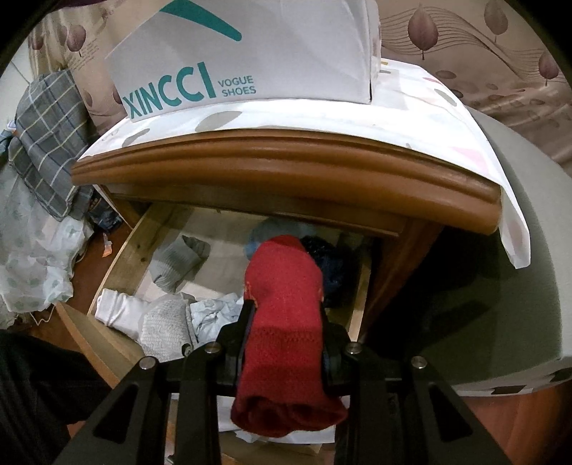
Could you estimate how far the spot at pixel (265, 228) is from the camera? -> 11.7 inches
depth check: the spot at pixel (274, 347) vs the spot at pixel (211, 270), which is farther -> the spot at pixel (211, 270)
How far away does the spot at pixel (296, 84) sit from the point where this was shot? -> 4.8 inches
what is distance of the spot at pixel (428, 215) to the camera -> 3.5 inches
